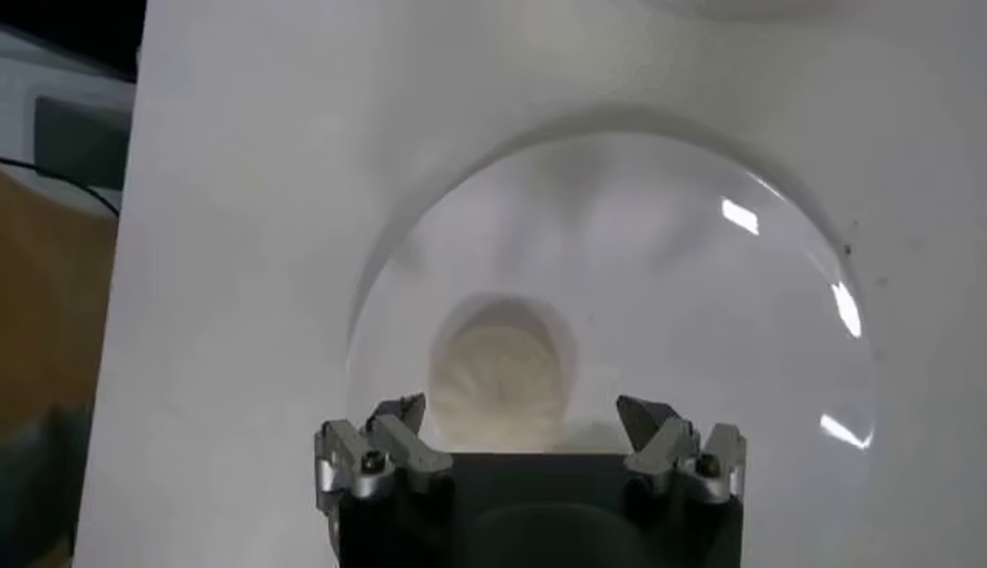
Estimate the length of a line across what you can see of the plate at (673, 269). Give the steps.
Actual span ≈ 31.2 cm
Opposite edges: (404, 237), (872, 411)
Apparent span = √((872 − 404)² + (411 − 237)²) = 499 px
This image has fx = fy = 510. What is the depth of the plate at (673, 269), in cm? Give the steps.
Distance = focal length × actual span ÷ apparent span = 510 × 31.2 ÷ 499 = 31.9 cm
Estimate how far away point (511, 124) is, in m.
0.304
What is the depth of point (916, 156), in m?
0.322
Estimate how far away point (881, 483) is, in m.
0.335
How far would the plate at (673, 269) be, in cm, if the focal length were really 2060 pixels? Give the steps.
Distance = focal length × actual span ÷ apparent span = 2060 × 31.2 ÷ 499 = 128.8 cm
